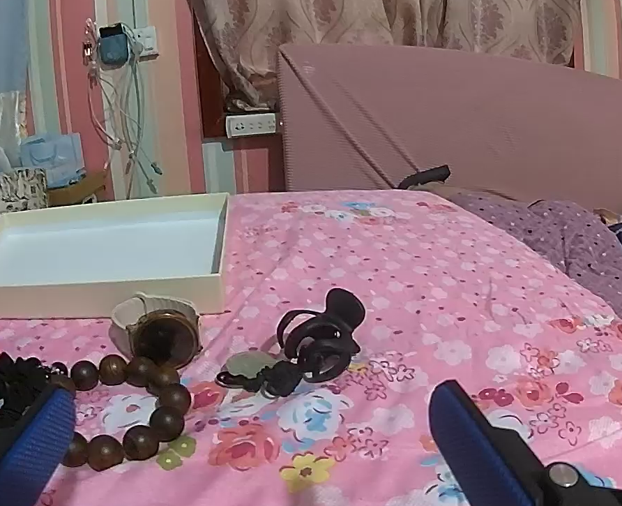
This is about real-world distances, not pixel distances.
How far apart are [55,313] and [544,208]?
3.391ft

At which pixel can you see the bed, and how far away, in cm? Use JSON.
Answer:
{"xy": [388, 289], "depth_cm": 36.0}

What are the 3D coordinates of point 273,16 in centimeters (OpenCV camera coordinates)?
(-8.7, -67.2, 109.1)

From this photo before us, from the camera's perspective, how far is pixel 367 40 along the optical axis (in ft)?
3.82

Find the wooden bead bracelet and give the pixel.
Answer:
(137,400)

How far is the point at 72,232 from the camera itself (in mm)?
501

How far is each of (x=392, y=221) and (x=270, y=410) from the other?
339 mm

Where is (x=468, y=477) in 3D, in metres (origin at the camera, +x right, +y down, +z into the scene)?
(0.038, 0.050, 0.084)

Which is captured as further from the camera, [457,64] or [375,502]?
[457,64]

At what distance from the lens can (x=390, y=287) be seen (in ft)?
1.19

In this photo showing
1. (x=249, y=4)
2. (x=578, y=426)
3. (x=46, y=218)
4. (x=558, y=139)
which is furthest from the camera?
(x=558, y=139)

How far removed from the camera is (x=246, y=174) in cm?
126.9

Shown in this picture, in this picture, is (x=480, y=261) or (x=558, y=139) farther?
(x=558, y=139)

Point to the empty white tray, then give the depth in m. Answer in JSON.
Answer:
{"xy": [67, 299], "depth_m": 0.308}

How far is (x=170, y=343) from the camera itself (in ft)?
0.87

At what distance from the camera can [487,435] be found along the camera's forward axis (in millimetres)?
81

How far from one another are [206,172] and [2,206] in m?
0.62

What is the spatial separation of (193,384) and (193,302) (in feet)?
0.28

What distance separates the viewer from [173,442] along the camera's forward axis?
199 mm

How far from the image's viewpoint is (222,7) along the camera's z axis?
1.01m
